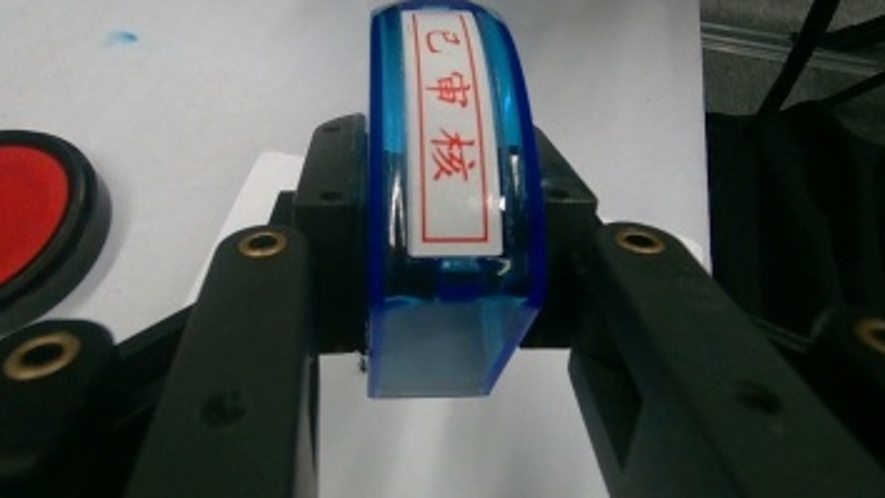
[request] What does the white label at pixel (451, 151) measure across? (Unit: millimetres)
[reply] Probably around 12 millimeters.
